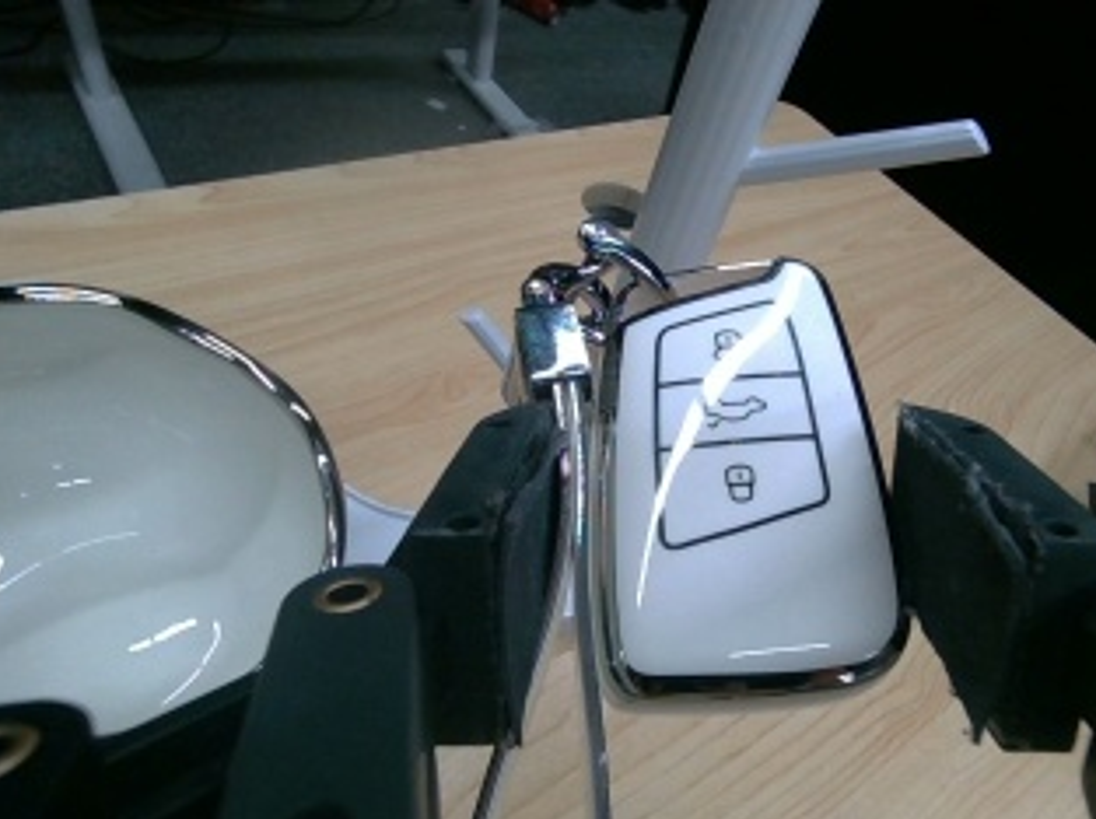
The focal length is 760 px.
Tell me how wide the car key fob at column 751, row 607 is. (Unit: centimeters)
3.5

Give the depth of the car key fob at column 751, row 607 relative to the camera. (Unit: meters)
0.089

